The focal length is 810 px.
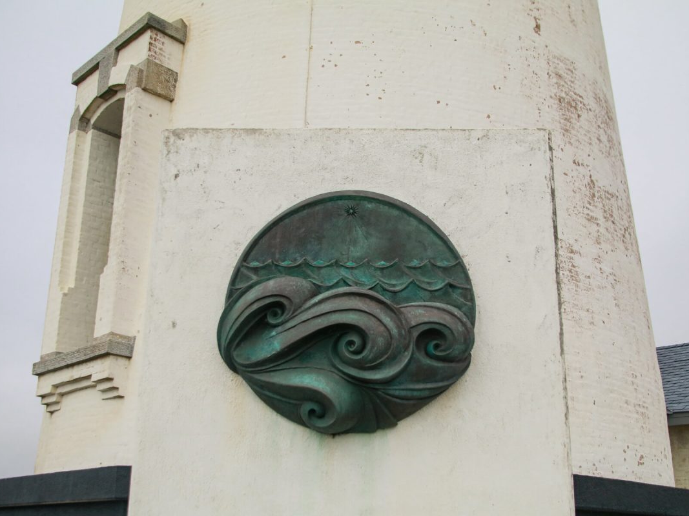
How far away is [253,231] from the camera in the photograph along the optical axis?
5000 mm

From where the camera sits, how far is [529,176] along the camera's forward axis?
499 cm

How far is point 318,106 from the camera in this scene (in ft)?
29.7

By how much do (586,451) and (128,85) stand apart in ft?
21.9

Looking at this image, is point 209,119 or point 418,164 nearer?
point 418,164

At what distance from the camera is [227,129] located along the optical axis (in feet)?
17.2

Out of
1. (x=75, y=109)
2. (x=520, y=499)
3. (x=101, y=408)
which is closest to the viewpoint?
(x=520, y=499)

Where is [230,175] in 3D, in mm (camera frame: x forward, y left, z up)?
(5106, 718, 521)

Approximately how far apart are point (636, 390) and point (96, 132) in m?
7.51

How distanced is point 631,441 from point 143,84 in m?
6.97

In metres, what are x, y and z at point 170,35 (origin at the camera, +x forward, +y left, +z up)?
(10.04, 2.15, 2.75)

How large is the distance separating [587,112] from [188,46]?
5092 millimetres

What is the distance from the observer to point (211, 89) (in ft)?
31.7

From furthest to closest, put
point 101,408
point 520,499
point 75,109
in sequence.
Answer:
point 75,109 > point 101,408 > point 520,499

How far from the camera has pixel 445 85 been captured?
30.1 ft

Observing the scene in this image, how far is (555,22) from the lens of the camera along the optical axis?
10.2m

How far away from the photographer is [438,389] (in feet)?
14.9

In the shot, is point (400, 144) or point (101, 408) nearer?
point (400, 144)

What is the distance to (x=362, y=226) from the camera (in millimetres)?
4949

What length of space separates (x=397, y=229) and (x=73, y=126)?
23.7 ft

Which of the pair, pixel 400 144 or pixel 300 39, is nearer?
pixel 400 144

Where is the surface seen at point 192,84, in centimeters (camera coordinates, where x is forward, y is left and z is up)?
(984, 184, 210)

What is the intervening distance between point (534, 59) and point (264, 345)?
6.51 m
